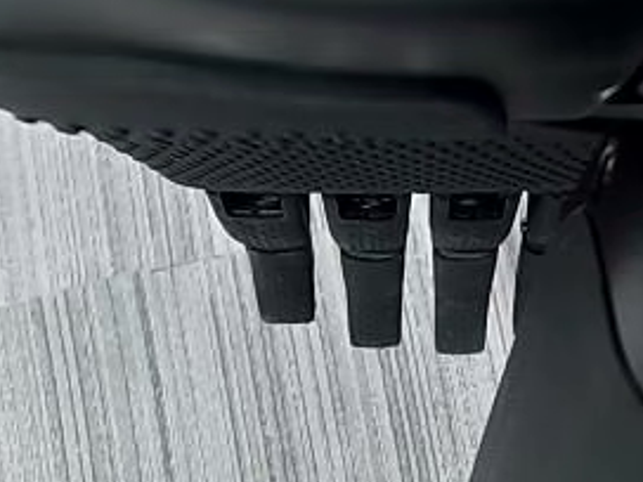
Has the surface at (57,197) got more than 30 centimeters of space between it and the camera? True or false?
True
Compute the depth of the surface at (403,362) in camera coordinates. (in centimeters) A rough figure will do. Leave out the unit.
64
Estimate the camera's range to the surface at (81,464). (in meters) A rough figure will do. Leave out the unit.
0.70
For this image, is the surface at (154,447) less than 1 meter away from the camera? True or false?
True
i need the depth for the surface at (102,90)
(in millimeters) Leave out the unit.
66
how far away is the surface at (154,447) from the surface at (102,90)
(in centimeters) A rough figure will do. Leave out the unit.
67
